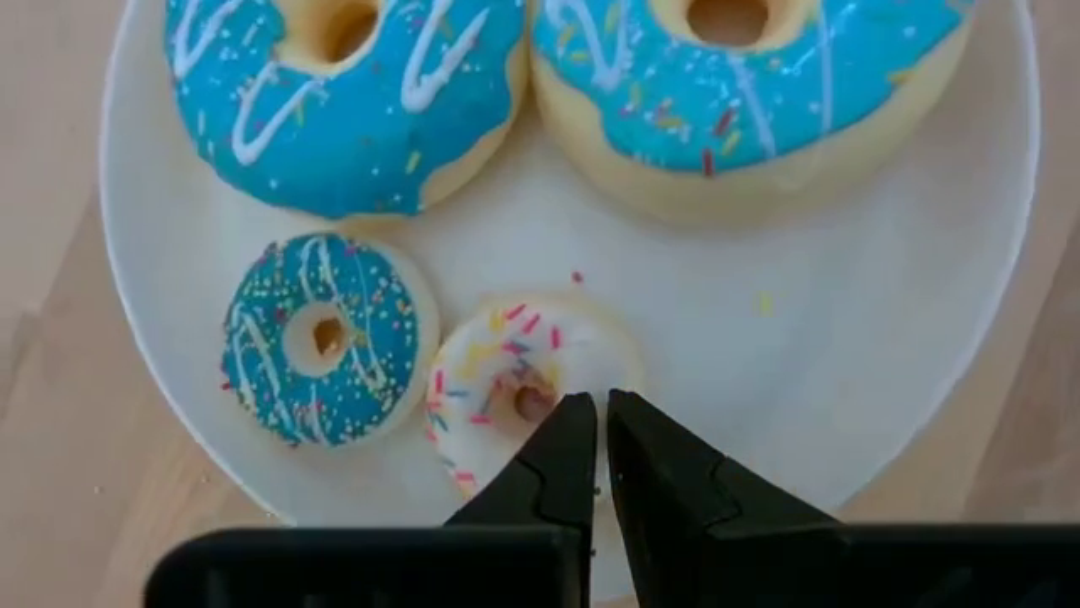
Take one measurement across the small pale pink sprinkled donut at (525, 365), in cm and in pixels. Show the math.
Real size: about 4.4 cm
Edges: (428, 431), (606, 320)
Apparent size = sqrt((606 - 428)^2 + (431 - 320)^2) = 210 px
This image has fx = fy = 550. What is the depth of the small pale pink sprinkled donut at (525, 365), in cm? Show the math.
Distance = focal length * real size / apparent size = 550 * 4.4 / 210 = 11.5 cm
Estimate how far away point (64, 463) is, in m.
0.136
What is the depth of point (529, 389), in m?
0.113
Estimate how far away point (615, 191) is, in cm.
10.8
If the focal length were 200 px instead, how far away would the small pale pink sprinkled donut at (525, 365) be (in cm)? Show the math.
Distance = focal length * real size / apparent size = 200 * 4.4 / 210 = 4.2 cm
